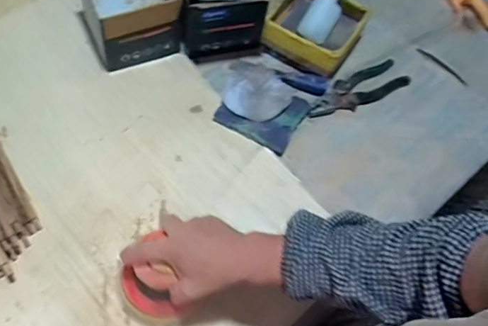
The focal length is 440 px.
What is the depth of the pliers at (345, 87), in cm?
73.1
